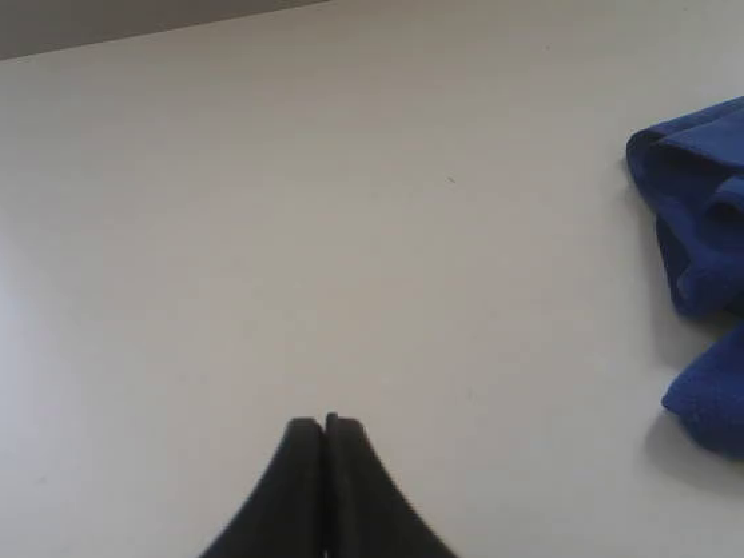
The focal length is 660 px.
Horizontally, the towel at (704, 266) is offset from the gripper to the right.
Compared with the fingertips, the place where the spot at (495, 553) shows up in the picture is lower.
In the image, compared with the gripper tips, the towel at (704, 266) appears higher.
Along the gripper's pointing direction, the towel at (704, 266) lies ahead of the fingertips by 165 millimeters.
